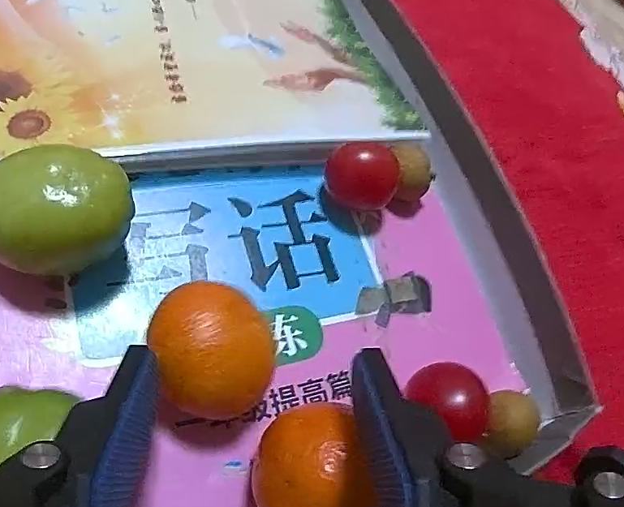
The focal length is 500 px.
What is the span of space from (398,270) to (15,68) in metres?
0.18

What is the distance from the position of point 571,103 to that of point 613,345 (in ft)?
0.58

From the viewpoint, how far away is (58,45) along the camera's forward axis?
7.08 inches

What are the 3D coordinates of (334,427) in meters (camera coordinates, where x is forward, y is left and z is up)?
(0.124, -0.006, -0.045)

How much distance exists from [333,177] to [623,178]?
241 mm

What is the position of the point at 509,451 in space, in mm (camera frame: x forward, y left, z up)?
(157, -70, -69)

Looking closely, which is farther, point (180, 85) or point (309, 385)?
point (180, 85)

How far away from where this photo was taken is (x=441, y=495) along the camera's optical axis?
0.242 ft

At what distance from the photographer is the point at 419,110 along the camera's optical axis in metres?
0.24

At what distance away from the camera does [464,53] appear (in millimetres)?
291

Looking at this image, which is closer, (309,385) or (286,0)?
(309,385)

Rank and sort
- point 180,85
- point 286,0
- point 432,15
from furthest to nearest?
point 432,15 > point 286,0 > point 180,85

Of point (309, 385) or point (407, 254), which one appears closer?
point (309, 385)

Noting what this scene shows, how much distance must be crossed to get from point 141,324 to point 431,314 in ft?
0.37

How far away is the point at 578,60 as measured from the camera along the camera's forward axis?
347mm

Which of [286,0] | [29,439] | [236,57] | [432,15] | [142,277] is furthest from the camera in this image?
[432,15]

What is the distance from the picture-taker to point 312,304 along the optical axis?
0.18 m

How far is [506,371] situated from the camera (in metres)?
0.20

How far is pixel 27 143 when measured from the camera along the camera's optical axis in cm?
15.2

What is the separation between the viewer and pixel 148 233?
167 millimetres

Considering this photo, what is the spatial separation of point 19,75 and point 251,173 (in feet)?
0.34

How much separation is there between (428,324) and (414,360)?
17 millimetres

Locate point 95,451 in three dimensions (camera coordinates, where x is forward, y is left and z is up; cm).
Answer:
(7.9, 3.8, -3.6)
